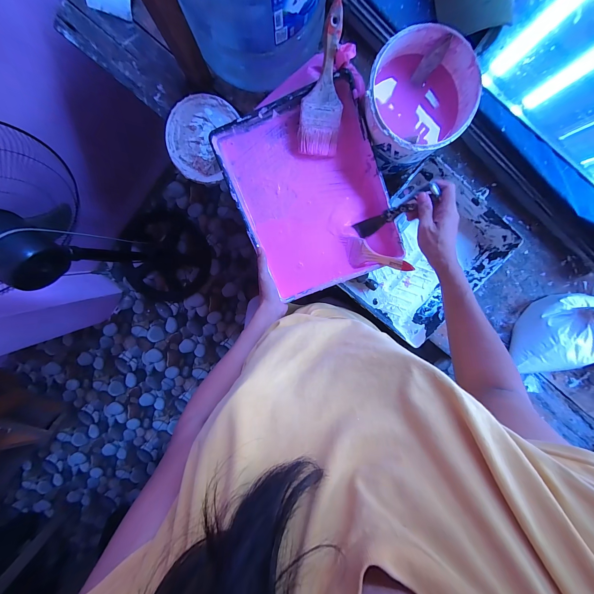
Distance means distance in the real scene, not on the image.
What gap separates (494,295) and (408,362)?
0.598 metres

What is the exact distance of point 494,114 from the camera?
529 mm

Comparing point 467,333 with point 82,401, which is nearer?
point 467,333

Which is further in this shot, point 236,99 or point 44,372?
point 44,372

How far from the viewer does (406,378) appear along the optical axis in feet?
0.710

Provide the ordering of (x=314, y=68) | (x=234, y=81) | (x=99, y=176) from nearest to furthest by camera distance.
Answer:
(x=314, y=68), (x=234, y=81), (x=99, y=176)

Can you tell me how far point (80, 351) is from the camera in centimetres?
139.9

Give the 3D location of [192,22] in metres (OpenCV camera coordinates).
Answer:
(-0.174, -0.458, 0.418)

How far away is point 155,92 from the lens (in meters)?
0.558

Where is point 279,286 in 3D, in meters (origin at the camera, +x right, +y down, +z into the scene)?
(-0.038, -0.022, 0.541)

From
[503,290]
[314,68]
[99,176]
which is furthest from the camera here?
[99,176]

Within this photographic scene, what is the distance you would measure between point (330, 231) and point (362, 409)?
1.283ft

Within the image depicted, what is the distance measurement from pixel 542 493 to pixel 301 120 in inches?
21.61

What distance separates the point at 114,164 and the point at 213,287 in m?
0.670

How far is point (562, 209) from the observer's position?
564 mm

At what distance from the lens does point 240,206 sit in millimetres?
483

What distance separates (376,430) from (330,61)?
533mm

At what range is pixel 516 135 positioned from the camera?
53.1 cm

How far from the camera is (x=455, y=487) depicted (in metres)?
0.154

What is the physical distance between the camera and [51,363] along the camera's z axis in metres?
1.400

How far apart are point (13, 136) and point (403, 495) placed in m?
0.908

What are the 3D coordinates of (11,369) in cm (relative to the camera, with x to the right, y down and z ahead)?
(-153.1, 38.7, 134.0)

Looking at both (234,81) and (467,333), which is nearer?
(467,333)
